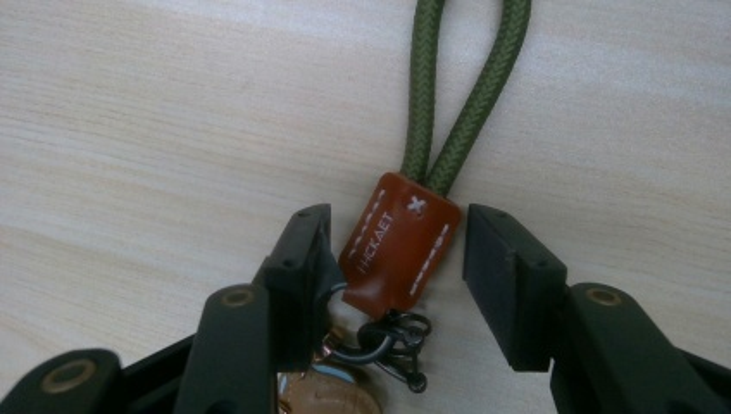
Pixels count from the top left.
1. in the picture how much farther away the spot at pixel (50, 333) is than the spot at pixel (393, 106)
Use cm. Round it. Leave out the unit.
3
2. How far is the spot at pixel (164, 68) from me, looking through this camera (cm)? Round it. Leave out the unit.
12
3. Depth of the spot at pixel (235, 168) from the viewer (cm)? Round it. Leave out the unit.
12
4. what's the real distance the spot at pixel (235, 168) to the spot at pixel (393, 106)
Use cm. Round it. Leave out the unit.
5
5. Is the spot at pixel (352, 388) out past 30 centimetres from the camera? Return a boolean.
False
